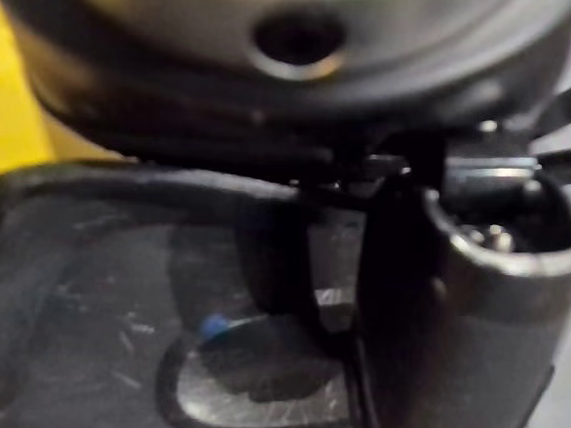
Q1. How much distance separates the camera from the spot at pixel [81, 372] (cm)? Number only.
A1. 8.5

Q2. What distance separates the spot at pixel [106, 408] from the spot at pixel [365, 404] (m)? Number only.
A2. 0.077

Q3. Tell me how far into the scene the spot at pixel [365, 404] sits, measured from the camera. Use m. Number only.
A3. 0.064

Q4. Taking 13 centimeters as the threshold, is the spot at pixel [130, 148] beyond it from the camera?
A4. No.

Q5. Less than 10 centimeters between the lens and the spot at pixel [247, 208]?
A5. Yes.

